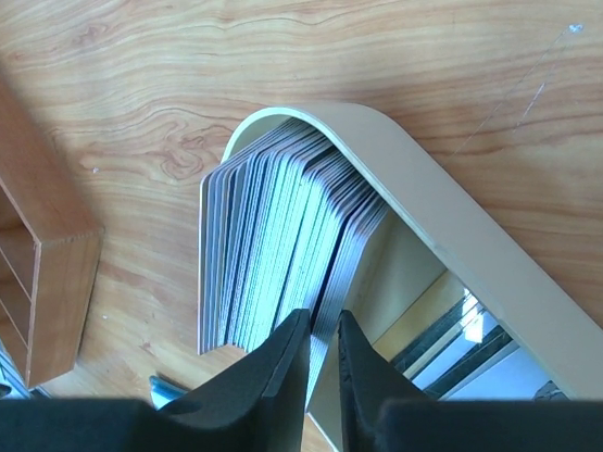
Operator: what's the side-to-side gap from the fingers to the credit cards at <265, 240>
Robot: left 1.7 cm
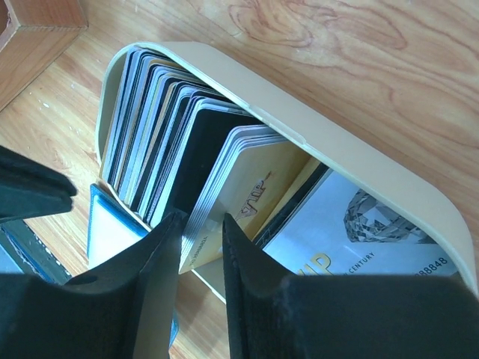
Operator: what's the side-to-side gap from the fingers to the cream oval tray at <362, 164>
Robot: right 5.9 cm
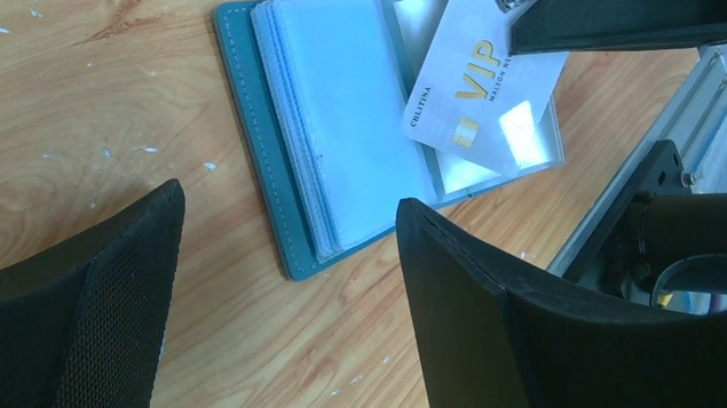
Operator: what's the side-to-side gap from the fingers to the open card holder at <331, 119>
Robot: right 1.4 cm
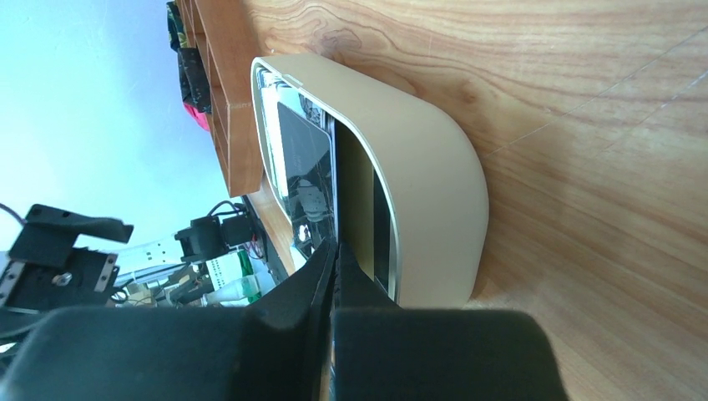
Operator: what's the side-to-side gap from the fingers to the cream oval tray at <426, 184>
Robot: right 2.9 cm
